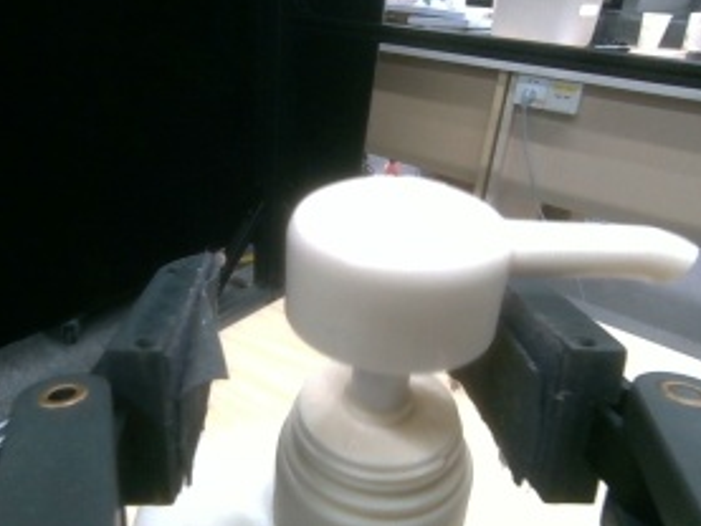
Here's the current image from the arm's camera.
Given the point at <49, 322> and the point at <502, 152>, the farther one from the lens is the point at <502, 152>.
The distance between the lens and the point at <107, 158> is 4.0 ft.
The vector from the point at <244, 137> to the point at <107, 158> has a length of 1.3 ft.
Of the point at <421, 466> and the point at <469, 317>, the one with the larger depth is the point at <421, 466>.
